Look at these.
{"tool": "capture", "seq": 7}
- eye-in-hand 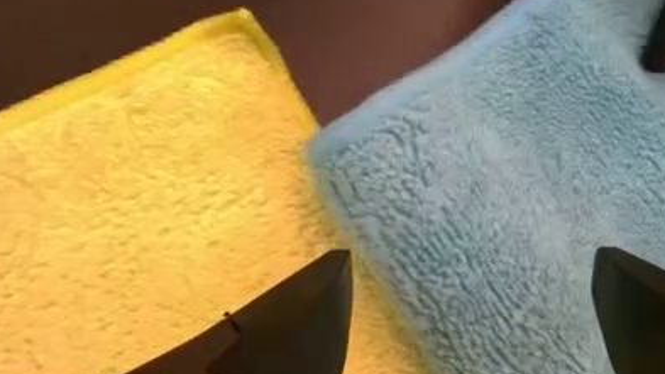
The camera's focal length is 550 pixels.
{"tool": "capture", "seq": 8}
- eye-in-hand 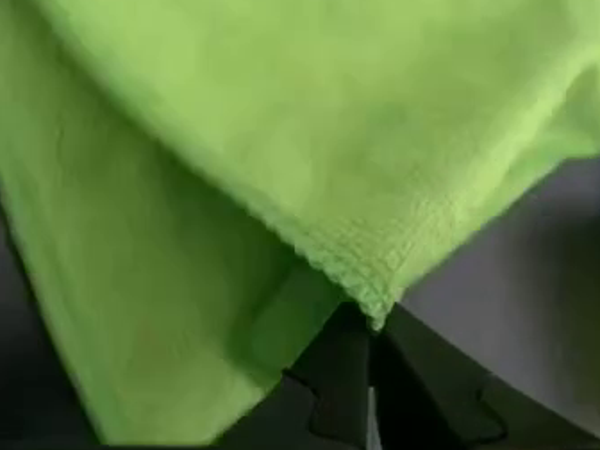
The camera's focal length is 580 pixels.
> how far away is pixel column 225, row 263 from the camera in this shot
5.5 inches
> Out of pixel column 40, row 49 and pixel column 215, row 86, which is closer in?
pixel column 40, row 49
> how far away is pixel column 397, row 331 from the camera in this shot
3.6 inches
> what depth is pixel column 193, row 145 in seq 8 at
5.3 inches
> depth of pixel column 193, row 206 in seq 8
5.4 inches
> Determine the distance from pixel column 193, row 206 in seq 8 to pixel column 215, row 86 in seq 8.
1.2 inches
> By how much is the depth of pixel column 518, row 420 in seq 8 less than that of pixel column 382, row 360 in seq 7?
3.0 inches
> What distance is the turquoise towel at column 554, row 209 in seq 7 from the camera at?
5.7 inches
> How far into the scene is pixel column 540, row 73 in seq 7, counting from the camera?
6.0 inches
